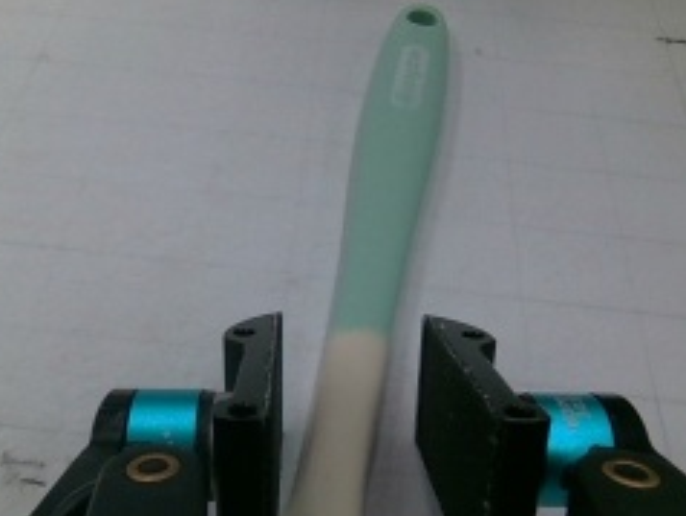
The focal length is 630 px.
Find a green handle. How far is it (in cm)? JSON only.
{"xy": [404, 102], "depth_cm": 14.9}
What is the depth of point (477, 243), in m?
0.134
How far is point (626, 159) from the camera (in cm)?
14.9
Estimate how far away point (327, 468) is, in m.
0.107
